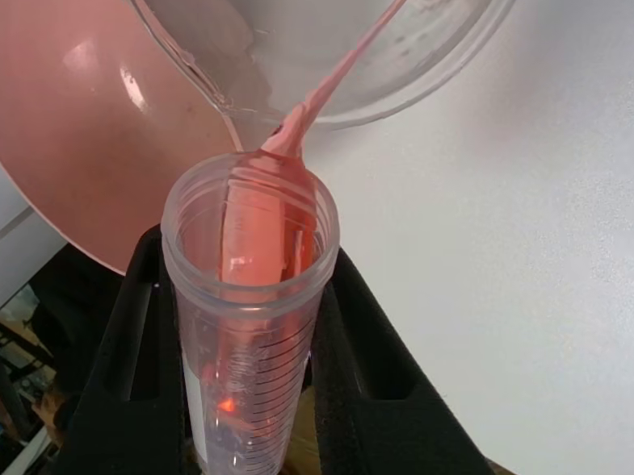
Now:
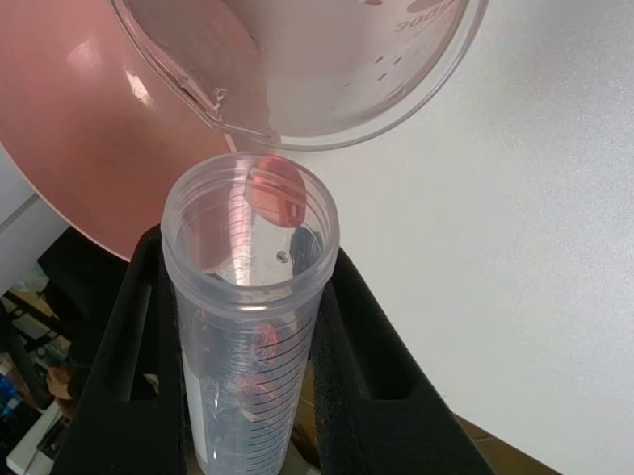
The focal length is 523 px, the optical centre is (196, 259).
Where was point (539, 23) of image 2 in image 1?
[554, 21]
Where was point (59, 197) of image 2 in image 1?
[51, 207]
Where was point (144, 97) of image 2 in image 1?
[141, 105]
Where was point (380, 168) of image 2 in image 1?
[385, 178]
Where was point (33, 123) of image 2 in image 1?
[26, 128]
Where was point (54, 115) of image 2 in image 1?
[48, 121]
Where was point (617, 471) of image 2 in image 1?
out of view
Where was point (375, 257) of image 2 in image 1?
[378, 274]
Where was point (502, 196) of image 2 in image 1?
[514, 206]
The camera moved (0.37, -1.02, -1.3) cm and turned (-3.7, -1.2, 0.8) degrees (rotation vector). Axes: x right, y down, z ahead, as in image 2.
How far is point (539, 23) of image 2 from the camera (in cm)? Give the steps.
Match in image 1: (554, 21)
Lens distortion: small
Corrected for the turn = (554, 21) rotated by (3.7, 1.2, -0.8) degrees = (579, -30)
Disparity in y = -30 - 23 = -53 px
Pixels from centre = -30 - 259 = -289 px
Depth = (focal length * move down - pixels from centre * move ahead) / disparity = (523 * (-1.02) - (-289) * (-1.3)) / (-53) = (-533.46 - 375.7) / (-53) = -909.16 / (-53) = 17.2 cm
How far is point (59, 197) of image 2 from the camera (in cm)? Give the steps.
Match in image 1: (51, 207)
Lens distortion: small
Corrected for the turn = (51, 207) rotated by (3.7, 1.2, -0.8) degrees = (61, 175)
Disparity in y = 175 - 197 = -22 px
Pixels from centre = 175 - 259 = -84 px
Depth = (focal length * move down - pixels from centre * move ahead) / disparity = (523 * (-1.02) - (-84) * (-1.3)) / (-22) = (-533.46 - 109.2) / (-22) = -642.66 / (-22) = 29.2 cm
